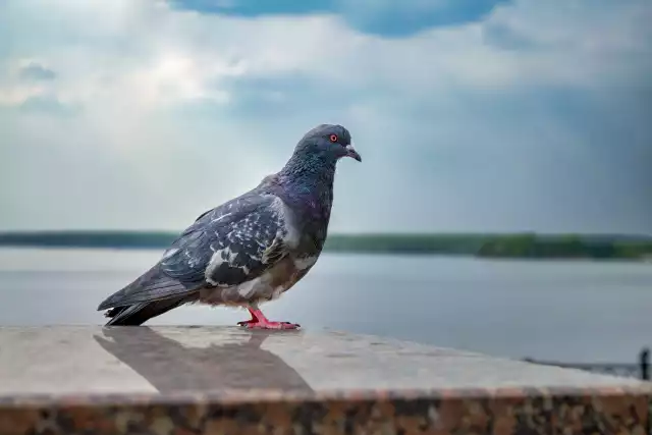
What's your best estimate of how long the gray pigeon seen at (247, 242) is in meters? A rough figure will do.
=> About 0.3 m
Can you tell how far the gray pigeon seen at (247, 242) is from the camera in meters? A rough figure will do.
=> About 1.3 m
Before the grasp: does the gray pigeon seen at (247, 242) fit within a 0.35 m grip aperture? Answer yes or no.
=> Yes
